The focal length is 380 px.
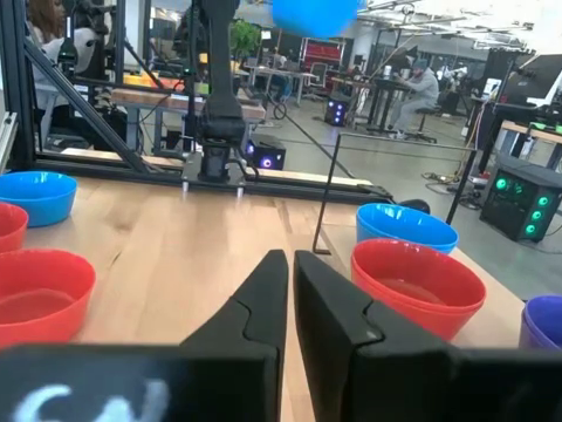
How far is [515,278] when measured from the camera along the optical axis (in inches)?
90.16

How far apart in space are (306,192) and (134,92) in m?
1.297

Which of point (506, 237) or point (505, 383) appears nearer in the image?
point (505, 383)

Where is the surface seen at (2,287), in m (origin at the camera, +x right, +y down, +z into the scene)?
(-0.278, 0.077, 0.354)

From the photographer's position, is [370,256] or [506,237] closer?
[370,256]

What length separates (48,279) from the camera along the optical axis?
0.375m

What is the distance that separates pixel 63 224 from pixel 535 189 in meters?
3.039

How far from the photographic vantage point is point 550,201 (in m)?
2.771

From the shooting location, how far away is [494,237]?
2.842 metres

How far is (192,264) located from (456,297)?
30.5 centimetres

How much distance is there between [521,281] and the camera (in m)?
2.254

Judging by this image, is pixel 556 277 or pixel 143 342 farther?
pixel 556 277

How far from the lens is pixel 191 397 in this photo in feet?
0.108

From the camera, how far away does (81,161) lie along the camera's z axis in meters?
0.711

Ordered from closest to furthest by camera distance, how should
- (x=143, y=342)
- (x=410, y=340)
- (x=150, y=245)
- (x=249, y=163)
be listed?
(x=410, y=340), (x=143, y=342), (x=150, y=245), (x=249, y=163)

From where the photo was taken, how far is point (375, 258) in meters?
0.425

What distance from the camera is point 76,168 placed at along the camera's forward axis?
0.681m

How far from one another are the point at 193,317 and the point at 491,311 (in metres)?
0.352

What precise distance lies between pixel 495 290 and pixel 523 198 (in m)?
2.716

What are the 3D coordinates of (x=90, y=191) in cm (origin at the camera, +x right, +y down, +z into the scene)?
(-33.4, -3.4, 63.5)

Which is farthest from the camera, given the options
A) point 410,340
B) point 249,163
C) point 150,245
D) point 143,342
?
point 249,163

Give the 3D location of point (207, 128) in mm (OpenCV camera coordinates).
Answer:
(-136, -153, 688)
